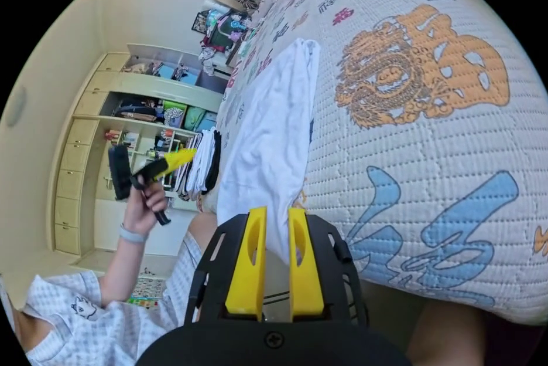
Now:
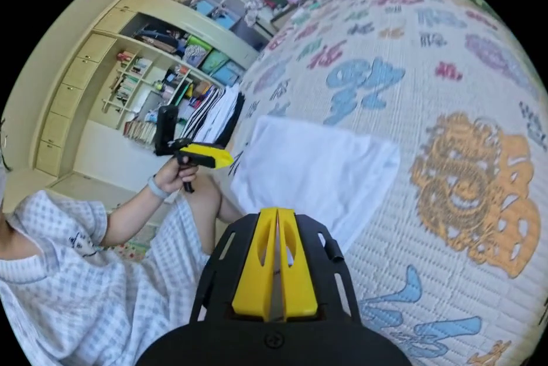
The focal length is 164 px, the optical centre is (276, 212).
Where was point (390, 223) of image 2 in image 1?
[334, 146]
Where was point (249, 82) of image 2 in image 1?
[221, 120]
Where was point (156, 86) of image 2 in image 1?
[150, 154]
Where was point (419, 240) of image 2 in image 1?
[366, 140]
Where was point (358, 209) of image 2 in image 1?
[305, 156]
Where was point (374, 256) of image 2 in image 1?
[332, 183]
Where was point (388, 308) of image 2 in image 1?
[374, 230]
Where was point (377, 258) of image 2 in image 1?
[335, 183]
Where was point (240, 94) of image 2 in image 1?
[216, 131]
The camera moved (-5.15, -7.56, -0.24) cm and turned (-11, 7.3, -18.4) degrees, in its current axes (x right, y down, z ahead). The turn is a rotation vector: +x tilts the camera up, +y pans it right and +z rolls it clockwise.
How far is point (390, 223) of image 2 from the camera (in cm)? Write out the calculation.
Same point in image 1: (334, 146)
Lens distortion: too large to triangulate
Depth by eye ≈ 13.0 cm
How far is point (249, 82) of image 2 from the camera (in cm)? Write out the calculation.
Same point in image 1: (221, 120)
Lens distortion: too large to triangulate
Depth by eye ≈ 52.2 cm
